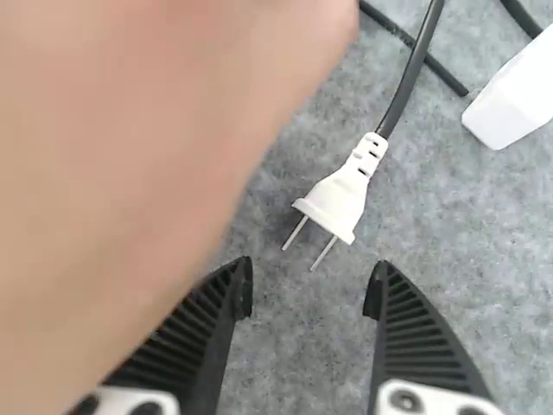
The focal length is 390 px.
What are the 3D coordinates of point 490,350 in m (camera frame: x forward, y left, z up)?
(0.151, -0.079, -0.055)

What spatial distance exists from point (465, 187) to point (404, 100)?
4.2 cm

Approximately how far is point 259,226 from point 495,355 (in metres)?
0.10

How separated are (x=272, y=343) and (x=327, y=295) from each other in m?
0.03

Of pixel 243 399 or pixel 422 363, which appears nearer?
pixel 422 363

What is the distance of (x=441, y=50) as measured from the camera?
0.518 feet

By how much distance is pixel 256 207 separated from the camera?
0.14 m

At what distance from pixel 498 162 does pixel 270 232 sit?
0.320ft

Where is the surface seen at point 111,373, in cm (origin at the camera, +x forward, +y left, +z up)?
(8.1, 3.6, -3.4)

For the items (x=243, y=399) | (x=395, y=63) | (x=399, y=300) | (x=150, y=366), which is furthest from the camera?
(x=395, y=63)

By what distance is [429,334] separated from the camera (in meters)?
0.10

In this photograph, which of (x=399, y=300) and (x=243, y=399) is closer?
(x=399, y=300)

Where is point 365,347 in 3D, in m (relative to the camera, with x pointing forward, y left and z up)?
(0.141, -0.028, -0.050)

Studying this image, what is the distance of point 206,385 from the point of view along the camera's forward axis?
0.284 ft

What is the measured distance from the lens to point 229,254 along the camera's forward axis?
13.3cm

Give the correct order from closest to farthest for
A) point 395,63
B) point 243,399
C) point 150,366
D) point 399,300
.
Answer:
1. point 150,366
2. point 399,300
3. point 243,399
4. point 395,63

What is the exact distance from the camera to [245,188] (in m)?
0.14

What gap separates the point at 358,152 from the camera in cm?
14.0

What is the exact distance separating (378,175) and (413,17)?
0.07 meters

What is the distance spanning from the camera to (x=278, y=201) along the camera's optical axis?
0.14m

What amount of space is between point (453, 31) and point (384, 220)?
0.08m

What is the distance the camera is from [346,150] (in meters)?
0.14
